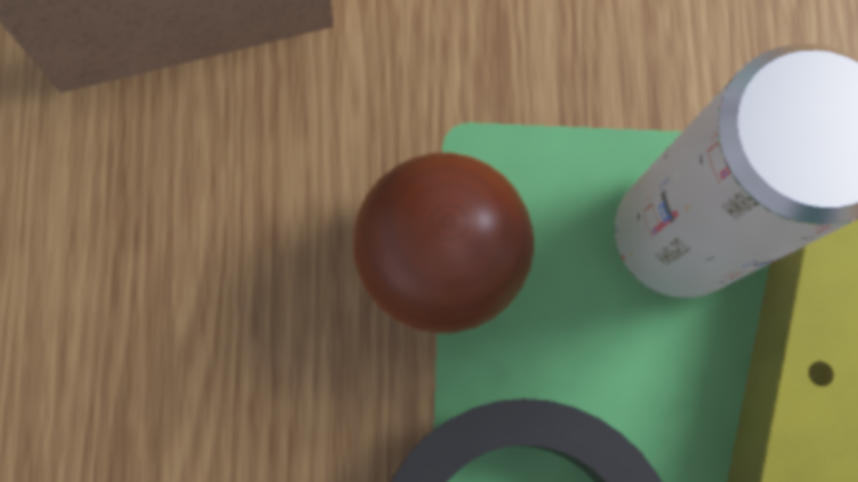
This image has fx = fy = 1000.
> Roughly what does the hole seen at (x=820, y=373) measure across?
0.009m
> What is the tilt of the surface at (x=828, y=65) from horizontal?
0°
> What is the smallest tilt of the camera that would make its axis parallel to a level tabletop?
77°
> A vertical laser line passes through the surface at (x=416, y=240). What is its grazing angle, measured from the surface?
68°
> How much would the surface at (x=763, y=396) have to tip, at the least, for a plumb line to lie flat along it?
0°
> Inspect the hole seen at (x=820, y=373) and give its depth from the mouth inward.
0.007m
